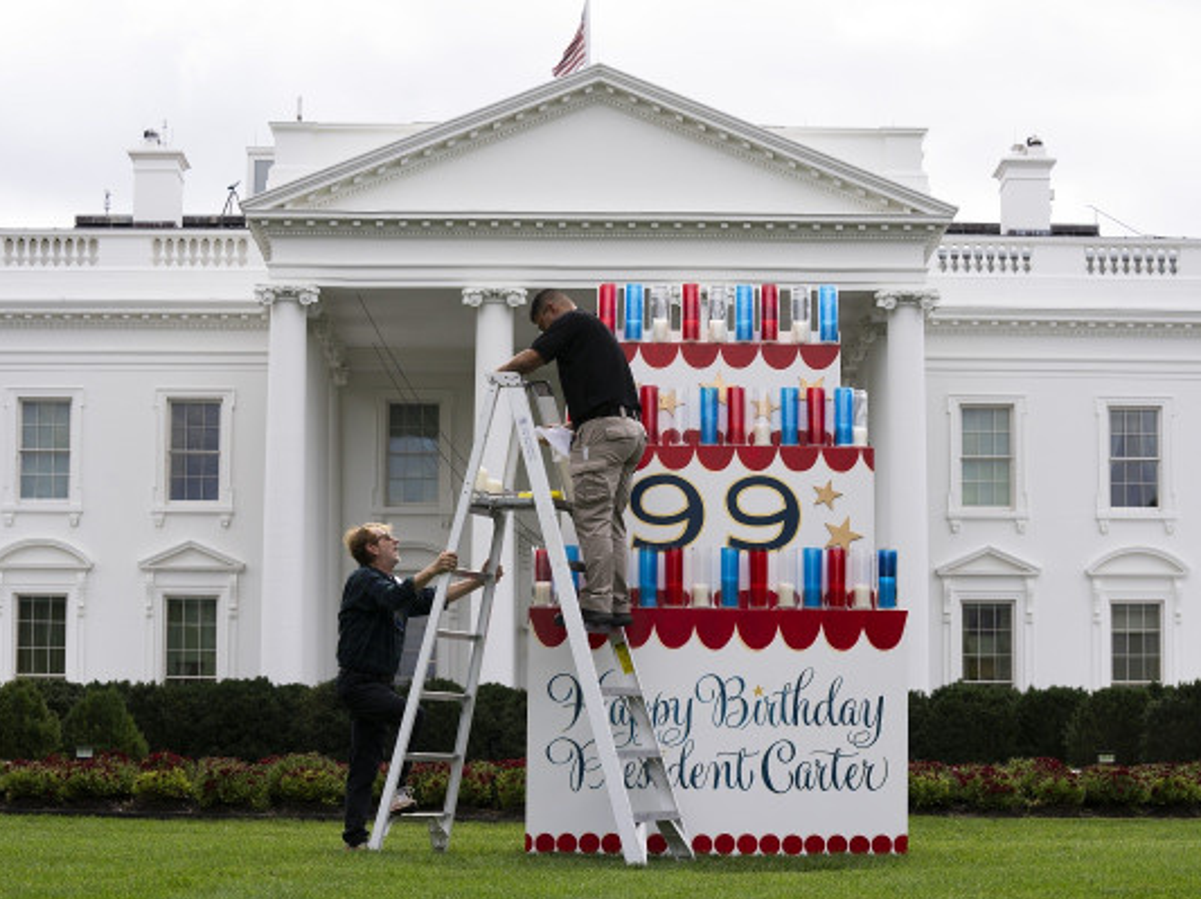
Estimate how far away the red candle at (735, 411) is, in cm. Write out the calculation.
Edge pixels: (736, 385), (736, 444)
True span ≈ 35.8 cm
Span in the image = 444 - 385 = 59 px
Focal length ≈ 2100 px
Depth = focal length · true span / span in the image = 2100 · 35.8 / 59 = 1274.2 cm
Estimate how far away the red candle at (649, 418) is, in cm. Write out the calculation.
Edge pixels: (649, 384), (650, 444)
True span ≈ 36.2 cm
Span in the image = √((650 - 649)² + (444 - 384)²) = 60 px
Depth = focal length · true span / span in the image = 2100 · 36.2 / 60 = 1267.0 cm
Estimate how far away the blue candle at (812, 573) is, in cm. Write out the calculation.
Edge pixels: (812, 547), (812, 607)
True span ≈ 35.7 cm
Span in the image = 607 - 547 = 60 px
Depth = focal length · true span / span in the image = 2100 · 35.7 / 60 = 1249.5 cm
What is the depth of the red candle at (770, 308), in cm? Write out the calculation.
Edge pixels: (769, 283), (769, 340)
True span ≈ 36.0 cm
Span in the image = 340 - 283 = 57 px
Depth = focal length · true span / span in the image = 2100 · 36.0 / 57 = 1326.3 cm
